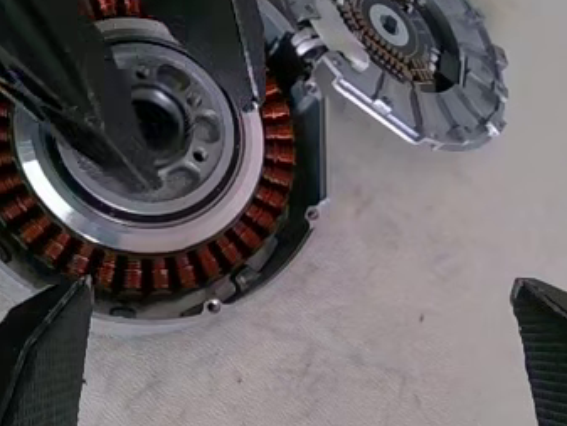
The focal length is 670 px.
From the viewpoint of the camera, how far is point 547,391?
9.7 cm

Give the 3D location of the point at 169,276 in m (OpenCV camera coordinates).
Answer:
(-0.026, 0.014, 0.146)

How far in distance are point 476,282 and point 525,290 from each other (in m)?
0.106

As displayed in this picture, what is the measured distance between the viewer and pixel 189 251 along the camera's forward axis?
0.148 metres

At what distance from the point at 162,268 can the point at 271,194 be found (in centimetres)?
3.2

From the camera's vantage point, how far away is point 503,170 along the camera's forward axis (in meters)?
0.228

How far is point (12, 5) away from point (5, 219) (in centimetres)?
4.9

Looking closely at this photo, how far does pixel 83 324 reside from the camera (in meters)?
0.096

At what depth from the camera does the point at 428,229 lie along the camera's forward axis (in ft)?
0.663

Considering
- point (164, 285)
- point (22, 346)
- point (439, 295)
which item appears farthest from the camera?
point (439, 295)

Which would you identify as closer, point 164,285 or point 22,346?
point 22,346

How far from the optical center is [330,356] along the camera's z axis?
179mm

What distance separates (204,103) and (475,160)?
104 millimetres

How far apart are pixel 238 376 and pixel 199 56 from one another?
0.261 ft

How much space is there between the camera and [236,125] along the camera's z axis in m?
0.159

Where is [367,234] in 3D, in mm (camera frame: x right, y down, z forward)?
(24, 6, 193)

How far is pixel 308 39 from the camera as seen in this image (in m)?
0.167

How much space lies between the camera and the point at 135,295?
0.145m

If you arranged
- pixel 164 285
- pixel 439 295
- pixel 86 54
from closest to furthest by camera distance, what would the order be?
pixel 86 54, pixel 164 285, pixel 439 295

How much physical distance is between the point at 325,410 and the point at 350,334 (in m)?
0.021

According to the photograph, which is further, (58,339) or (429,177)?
(429,177)

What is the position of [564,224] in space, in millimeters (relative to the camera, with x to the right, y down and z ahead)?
(94, 4, 229)

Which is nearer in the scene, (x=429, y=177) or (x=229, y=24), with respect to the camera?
(x=229, y=24)
